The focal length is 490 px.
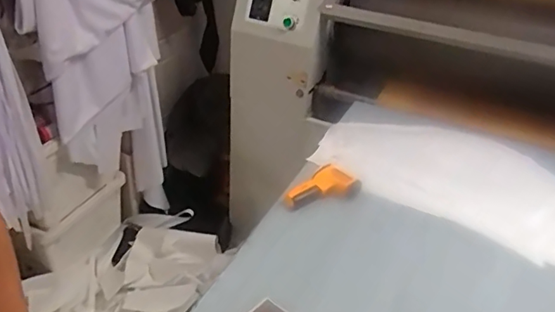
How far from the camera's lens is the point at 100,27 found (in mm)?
1400

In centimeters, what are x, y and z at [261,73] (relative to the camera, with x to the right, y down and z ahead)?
(-5.2, -26.2, 155.8)

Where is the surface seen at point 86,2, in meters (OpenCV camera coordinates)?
(-0.529, -0.423, 1.353)

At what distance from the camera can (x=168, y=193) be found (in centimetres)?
189.3

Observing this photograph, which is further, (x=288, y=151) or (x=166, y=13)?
(x=166, y=13)

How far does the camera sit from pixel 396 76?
1565 millimetres

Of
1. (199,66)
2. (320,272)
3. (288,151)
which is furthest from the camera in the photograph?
(199,66)

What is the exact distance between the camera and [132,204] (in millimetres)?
1906

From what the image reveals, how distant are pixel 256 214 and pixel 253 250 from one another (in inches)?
35.47

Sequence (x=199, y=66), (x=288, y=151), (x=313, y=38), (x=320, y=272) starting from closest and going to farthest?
(x=320, y=272) < (x=313, y=38) < (x=288, y=151) < (x=199, y=66)

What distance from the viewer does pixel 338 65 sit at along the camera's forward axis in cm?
159.3

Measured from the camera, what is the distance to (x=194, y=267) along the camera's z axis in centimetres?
168.1

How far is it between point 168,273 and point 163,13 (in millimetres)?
919

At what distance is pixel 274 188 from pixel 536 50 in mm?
890

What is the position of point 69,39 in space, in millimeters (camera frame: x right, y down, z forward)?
(-555, -310, 1302)

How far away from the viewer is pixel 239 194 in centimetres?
179.6

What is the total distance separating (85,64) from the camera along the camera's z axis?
1.433 meters

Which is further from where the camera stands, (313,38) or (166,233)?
(166,233)

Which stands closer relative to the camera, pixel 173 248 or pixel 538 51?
pixel 538 51

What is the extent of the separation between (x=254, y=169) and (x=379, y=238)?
83.3 cm

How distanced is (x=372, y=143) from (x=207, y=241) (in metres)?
0.744

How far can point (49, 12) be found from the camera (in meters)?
1.290

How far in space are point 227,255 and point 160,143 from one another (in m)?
0.484
